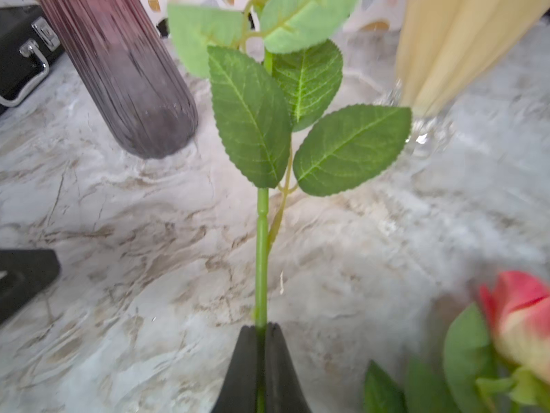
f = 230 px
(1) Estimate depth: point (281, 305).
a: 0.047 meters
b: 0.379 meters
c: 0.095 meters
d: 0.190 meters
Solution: d
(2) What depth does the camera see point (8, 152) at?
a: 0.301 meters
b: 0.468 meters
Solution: a
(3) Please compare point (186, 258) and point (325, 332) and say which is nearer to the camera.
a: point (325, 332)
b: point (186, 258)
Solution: a
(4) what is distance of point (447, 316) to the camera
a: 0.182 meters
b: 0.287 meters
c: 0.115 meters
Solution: a
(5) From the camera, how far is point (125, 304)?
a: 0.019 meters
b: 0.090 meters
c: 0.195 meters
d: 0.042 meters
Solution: c
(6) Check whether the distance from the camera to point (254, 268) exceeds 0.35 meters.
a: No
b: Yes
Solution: a
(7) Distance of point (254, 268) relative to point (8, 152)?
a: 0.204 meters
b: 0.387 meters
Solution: b
